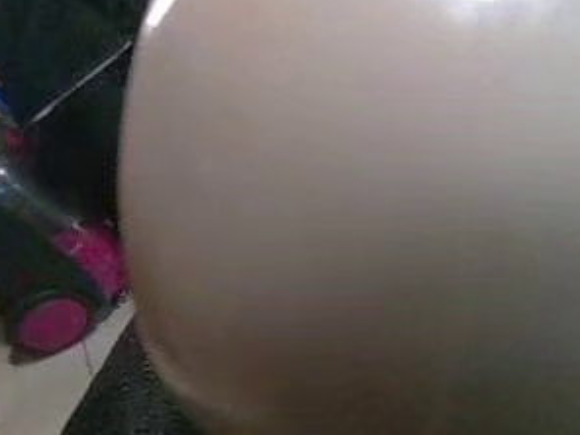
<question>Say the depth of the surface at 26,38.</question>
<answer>93.9 cm.</answer>
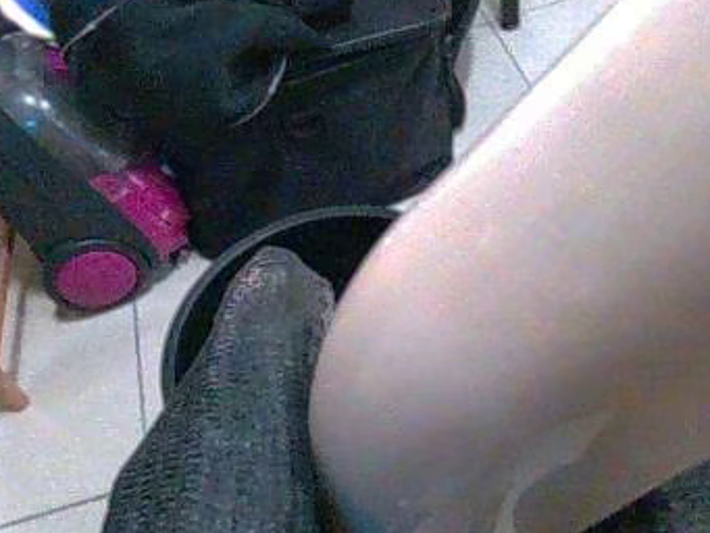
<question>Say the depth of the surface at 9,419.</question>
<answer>93.4 cm.</answer>
